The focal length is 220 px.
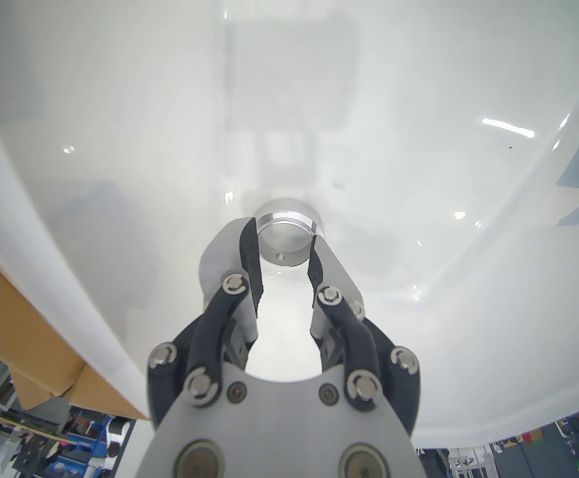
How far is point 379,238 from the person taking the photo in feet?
0.46

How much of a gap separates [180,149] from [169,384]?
11.0cm

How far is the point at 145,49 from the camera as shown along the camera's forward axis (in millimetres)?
90

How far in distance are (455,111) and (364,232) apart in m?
0.07

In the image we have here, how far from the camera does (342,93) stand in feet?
0.31

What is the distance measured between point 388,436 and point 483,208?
0.440 ft

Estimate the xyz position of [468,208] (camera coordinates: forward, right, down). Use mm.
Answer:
(122, 110, -19)

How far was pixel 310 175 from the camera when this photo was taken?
0.12 metres

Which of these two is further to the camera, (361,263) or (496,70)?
(361,263)

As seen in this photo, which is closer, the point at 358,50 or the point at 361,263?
the point at 358,50

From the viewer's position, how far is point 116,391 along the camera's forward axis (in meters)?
0.30

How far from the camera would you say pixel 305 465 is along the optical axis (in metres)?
0.04

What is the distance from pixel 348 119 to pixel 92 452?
5295mm

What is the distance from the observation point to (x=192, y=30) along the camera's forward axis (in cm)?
8.5

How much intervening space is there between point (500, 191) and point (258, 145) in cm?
13.7

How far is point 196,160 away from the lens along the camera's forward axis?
0.12 meters

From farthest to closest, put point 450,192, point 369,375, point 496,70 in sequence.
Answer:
point 450,192
point 496,70
point 369,375

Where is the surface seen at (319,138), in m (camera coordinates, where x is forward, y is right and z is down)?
(0.108, 0.019, -0.052)

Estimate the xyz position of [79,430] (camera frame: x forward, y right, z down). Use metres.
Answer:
(3.166, -3.361, 3.132)

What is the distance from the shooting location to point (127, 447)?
21.27 inches

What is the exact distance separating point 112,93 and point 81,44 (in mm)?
24

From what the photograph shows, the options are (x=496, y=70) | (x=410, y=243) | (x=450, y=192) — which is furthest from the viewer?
(x=410, y=243)

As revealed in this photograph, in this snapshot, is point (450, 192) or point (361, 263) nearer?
point (450, 192)
